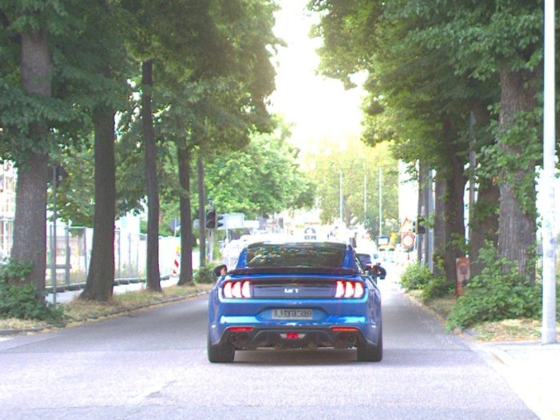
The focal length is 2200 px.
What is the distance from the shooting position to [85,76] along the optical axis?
4003cm

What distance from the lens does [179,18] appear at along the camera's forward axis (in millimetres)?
47248

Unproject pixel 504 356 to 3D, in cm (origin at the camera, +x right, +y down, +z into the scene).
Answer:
(261, 170, 2555)

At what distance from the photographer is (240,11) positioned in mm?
53932

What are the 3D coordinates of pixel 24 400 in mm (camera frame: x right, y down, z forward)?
(-2180, 1614, 18909)

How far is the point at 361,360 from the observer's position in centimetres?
2310

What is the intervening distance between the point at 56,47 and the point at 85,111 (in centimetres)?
136

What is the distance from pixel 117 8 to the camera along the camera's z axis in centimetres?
4204

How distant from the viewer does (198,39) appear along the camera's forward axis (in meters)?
55.0

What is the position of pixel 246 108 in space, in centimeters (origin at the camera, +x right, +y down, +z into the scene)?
(-113, -346, 7576)

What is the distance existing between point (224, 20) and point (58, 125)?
14.2 meters

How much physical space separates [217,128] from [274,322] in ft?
171

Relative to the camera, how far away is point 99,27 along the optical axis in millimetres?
42137

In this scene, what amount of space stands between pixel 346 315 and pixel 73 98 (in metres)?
17.2

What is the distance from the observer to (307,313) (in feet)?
75.2

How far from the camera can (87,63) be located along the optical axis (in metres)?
39.5

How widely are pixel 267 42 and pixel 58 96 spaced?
25324 mm
